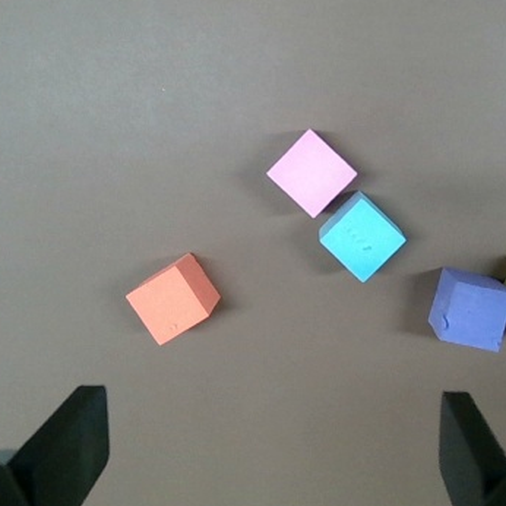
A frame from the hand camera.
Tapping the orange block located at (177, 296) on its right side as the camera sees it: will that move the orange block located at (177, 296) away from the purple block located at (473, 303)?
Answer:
yes
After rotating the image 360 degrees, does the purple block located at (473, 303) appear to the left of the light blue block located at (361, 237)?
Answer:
no
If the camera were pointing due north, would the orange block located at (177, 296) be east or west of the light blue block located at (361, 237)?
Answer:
west
